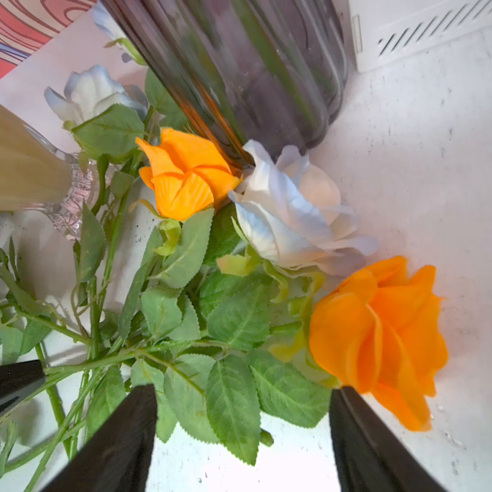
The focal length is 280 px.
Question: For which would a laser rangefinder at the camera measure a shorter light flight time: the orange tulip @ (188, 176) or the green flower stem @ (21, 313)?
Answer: the orange tulip

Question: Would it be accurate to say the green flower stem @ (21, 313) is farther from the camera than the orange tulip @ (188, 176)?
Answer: yes

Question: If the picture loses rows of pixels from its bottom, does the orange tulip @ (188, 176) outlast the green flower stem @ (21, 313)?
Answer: yes

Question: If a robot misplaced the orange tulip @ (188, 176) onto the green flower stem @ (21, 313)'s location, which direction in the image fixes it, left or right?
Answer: right

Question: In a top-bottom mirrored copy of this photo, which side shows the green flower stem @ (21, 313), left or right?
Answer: left

